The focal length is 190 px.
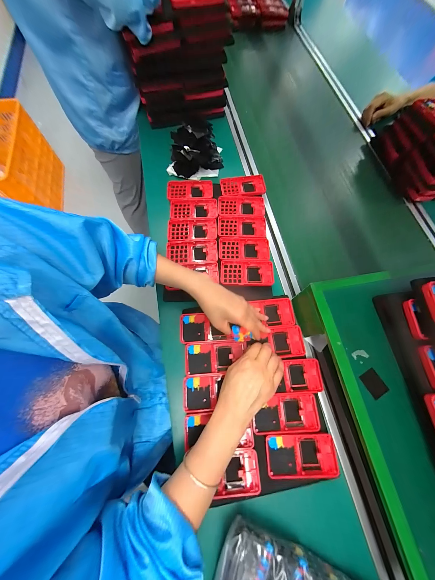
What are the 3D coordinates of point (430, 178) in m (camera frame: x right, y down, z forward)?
(0.597, -0.314, 0.546)

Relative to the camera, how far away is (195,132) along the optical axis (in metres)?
0.48

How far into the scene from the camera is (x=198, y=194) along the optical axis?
1.818 ft

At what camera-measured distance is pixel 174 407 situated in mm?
430

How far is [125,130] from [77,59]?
192mm

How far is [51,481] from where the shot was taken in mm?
194

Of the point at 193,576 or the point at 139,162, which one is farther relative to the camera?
the point at 139,162

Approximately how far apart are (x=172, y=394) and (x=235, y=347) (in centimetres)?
18.7

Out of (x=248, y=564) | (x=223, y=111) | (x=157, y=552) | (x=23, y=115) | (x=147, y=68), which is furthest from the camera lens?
(x=23, y=115)

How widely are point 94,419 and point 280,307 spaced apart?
376 millimetres

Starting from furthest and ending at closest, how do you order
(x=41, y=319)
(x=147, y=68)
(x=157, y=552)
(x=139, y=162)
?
(x=139, y=162)
(x=147, y=68)
(x=157, y=552)
(x=41, y=319)

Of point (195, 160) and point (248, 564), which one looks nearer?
point (248, 564)

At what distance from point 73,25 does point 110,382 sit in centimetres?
85.5

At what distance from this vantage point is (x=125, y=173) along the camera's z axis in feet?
2.92

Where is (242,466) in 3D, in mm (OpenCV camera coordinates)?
(44, 312, 345)

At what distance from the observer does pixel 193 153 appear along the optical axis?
1.691 ft

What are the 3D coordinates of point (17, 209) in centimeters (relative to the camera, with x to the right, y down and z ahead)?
(-23.9, -9.6, 23.2)

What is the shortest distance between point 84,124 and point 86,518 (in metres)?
0.97

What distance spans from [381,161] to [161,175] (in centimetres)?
82.1

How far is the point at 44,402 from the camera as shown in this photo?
20.5cm

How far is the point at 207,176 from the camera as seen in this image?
58.1 centimetres

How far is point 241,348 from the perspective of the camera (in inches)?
16.31

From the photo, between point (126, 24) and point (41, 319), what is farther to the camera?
point (126, 24)
